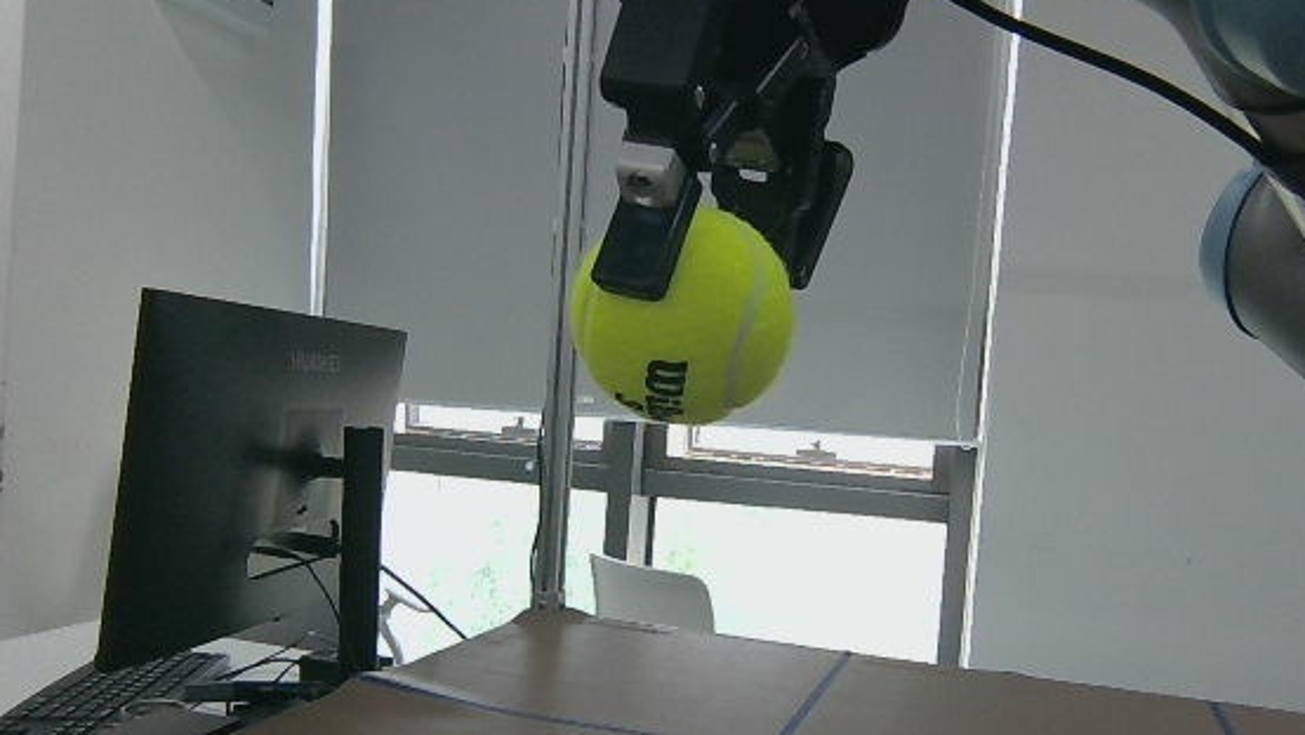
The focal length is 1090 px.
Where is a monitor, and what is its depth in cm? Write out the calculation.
Location: (260, 411)
Endpoints: (239, 632), (279, 312)
Span in pixels = √((279 − 239)² + (632 − 312)²) = 322 px
Real span ≈ 31.3 cm
Depth = focal length × real span ÷ span in pixels = 1090 × 31.3 ÷ 322 = 106.0 cm
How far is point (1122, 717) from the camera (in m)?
1.099
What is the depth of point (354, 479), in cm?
113.1
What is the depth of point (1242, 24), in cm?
32.1
